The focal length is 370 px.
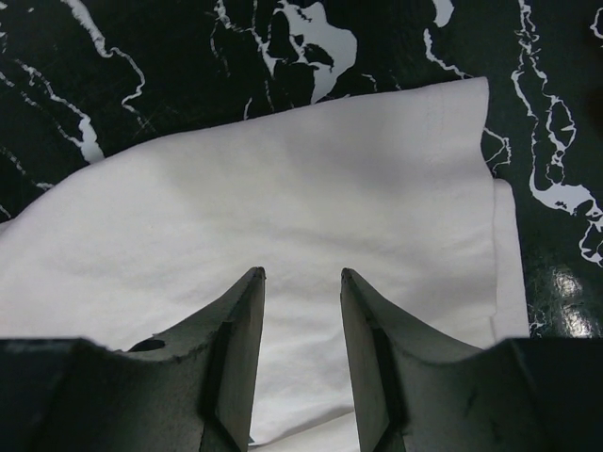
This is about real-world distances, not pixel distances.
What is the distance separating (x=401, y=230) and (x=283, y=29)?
11.2 centimetres

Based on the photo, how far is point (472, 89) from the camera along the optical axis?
164 millimetres

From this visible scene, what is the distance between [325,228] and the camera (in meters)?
0.197

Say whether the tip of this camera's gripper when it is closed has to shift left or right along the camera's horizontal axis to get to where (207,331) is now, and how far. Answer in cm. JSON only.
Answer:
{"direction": "left", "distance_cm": 2.1}

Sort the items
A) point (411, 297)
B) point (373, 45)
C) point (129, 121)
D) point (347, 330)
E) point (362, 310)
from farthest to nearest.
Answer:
point (411, 297) → point (129, 121) → point (373, 45) → point (347, 330) → point (362, 310)

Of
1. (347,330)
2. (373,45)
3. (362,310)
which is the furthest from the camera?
(373,45)

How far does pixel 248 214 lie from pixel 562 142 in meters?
0.156

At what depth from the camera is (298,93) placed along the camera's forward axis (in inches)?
6.68

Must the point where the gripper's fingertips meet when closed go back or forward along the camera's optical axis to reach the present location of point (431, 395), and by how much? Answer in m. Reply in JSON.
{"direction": "back", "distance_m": 0.098}

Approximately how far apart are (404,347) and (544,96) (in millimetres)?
152

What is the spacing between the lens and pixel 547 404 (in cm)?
3.1

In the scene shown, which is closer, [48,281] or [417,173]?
[417,173]

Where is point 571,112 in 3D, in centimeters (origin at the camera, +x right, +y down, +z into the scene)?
(12.1, -5.4, 16.6)

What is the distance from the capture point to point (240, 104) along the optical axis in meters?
0.174

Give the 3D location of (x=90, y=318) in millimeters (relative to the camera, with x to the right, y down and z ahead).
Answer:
(-133, 55, 227)

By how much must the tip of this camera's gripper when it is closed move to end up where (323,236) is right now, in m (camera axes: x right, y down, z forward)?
(0.012, -0.016, 0.050)

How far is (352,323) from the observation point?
0.375 ft

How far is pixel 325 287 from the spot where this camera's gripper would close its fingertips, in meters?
0.065

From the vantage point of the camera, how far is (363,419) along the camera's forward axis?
98 mm

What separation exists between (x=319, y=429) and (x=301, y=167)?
19.5cm

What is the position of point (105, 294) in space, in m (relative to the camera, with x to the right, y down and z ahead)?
(-0.118, 0.038, 0.217)

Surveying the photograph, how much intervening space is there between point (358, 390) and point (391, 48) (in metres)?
0.138

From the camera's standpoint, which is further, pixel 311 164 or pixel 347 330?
pixel 311 164

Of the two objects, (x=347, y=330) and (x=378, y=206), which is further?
(x=378, y=206)

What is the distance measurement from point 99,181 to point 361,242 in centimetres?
13.8

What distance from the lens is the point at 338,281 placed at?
0.687 ft

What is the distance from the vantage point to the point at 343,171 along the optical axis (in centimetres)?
18.4
